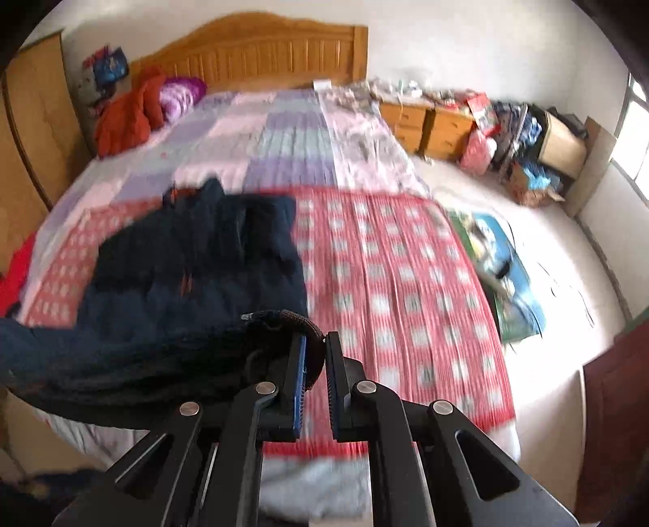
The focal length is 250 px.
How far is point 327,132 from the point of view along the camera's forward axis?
1.057 m

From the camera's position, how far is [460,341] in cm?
46.6

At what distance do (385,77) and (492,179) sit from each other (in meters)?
1.362

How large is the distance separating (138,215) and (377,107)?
5.020 ft

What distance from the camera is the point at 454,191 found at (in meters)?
1.661

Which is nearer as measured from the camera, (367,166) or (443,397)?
(443,397)

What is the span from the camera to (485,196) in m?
1.665

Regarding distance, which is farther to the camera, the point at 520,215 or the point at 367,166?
the point at 520,215

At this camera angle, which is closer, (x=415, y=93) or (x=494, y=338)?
(x=494, y=338)

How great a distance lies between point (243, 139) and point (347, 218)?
714 mm

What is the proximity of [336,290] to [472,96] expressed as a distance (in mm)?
2322

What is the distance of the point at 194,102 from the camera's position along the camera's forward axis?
4.598ft

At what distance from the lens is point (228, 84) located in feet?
4.980

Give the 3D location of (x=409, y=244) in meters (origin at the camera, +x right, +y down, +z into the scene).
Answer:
(0.247, -0.079, 0.636)

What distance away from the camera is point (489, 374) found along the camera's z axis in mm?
413

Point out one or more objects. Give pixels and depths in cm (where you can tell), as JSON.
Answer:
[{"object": "wooden headboard", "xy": [260, 53]}, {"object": "orange garment", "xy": [130, 114], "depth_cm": 103.6}, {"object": "jacket", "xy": [195, 268]}]

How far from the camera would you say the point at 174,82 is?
124.0cm

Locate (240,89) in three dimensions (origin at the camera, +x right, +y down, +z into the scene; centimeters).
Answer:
(-62.5, -151.0, 157.1)
